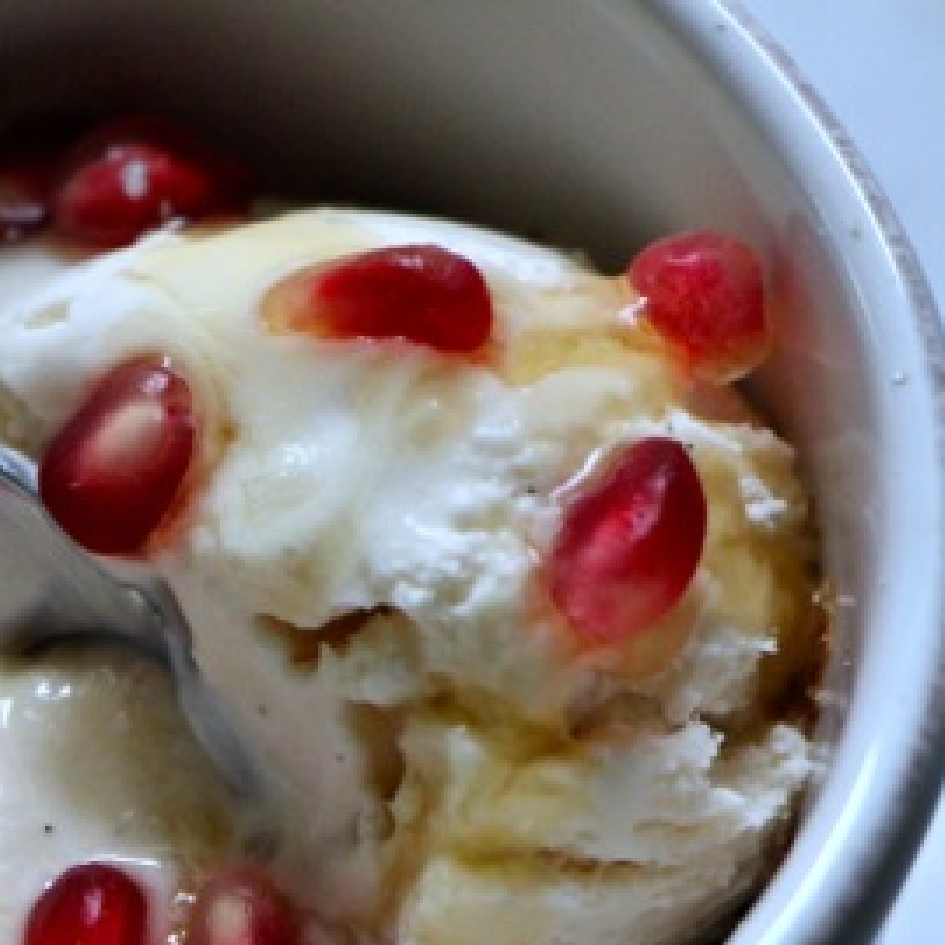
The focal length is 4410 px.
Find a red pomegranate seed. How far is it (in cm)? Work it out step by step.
Pixel: (390, 299)
Opposite edges: (264, 299), (491, 302)
Apparent size = √((491 - 264)² + (302 - 299)²) = 227 px
Actual size ≈ 1.1 cm
Distance = focal length × actual size / apparent size = 4410 × 1.1 / 227 = 21.4 cm
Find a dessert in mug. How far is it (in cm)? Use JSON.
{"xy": [54, 803], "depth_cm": 21.2}
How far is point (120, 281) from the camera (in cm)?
21.5
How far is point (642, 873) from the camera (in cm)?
20.2
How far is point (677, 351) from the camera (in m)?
0.21
